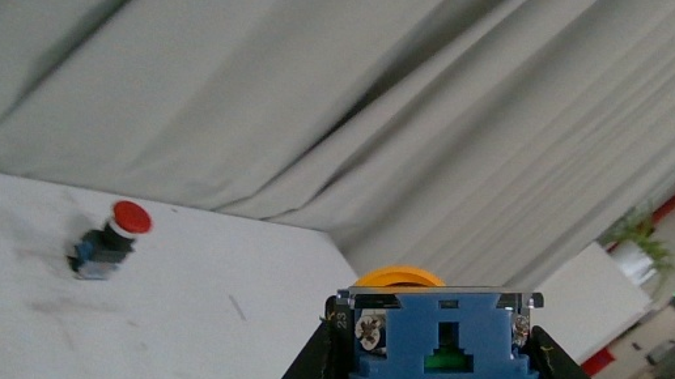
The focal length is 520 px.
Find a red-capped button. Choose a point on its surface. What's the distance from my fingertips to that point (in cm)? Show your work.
Where the fingertips would meet: pixel (423, 323), depth ≈ 10.2 cm
Red-capped button: pixel (128, 213), depth ≈ 46.4 cm
Forward = object depth − fingertip depth = 46.4 − 10.2 = 36.2 cm
Right of the fingertips ≈ -23.1 cm
Down from the fingertips ≈ -2.2 cm
Straight-line distance = √(forward² + right² + down²) = √(36.2² + (-23.1)² + (-2.2)²) = 43.0 cm
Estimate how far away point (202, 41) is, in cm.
46.1
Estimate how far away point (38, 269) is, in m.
0.44
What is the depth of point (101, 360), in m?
0.42
